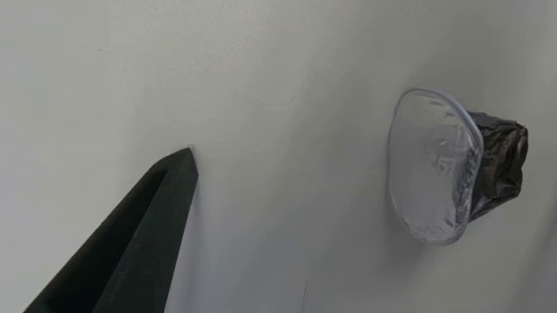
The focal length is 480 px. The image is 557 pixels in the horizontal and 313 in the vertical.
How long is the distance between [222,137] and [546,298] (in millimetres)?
105

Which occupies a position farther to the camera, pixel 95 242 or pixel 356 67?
pixel 356 67

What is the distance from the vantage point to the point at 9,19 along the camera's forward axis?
4.87 inches

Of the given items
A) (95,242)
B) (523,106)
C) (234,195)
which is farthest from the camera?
(234,195)

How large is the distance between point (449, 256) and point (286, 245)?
4.7 cm

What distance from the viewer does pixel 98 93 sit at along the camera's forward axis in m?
0.13

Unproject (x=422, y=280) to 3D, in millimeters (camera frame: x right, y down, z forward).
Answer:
(42, 36, 133)

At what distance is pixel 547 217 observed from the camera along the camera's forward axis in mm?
120

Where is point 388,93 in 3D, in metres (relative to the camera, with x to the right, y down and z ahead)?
(0.027, -0.015, 0.116)

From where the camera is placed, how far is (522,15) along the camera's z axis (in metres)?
0.10

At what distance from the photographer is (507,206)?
0.12 meters

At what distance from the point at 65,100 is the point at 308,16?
6.5 cm

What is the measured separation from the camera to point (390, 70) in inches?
4.47

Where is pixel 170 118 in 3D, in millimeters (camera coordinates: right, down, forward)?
(-26, -9, 126)

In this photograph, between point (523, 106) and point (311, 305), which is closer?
point (523, 106)

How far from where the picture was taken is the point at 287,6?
0.368ft

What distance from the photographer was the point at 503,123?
0.329 ft

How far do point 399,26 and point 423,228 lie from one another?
0.156 ft

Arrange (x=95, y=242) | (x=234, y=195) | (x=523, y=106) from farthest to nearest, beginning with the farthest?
(x=234, y=195) → (x=523, y=106) → (x=95, y=242)

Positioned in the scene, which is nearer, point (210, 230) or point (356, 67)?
point (356, 67)

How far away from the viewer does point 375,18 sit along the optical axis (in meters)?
0.11

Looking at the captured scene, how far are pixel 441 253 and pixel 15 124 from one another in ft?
0.39

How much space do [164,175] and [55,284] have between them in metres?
0.04
